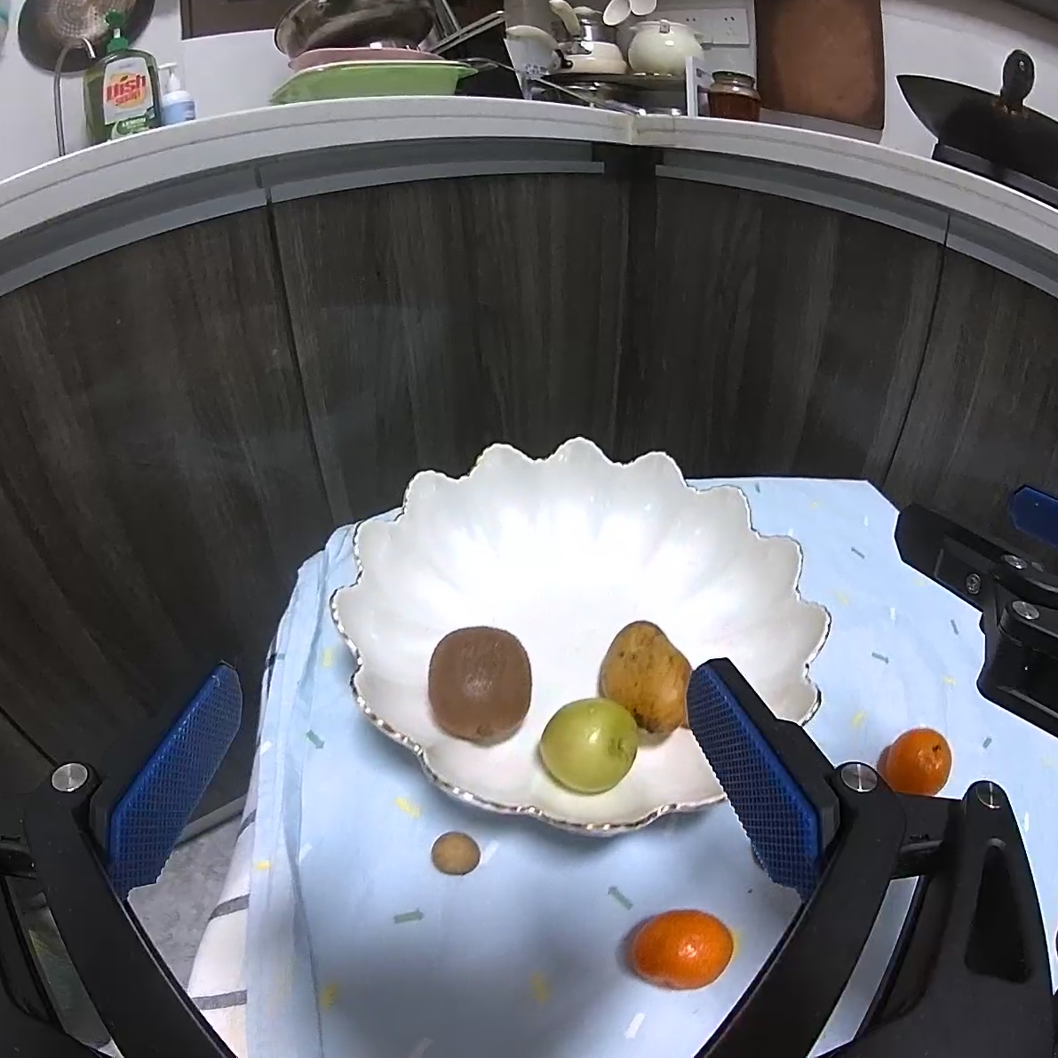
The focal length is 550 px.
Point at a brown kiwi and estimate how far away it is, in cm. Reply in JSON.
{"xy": [481, 682], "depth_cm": 25.9}
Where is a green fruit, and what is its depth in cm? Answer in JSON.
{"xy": [591, 739], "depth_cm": 23.5}
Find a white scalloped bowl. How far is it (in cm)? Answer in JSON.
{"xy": [570, 546], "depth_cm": 39.6}
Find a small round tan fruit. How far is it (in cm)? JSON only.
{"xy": [452, 855], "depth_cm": 21.8}
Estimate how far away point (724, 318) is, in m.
0.550
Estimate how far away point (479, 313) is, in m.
0.519
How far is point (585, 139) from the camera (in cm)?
46.8
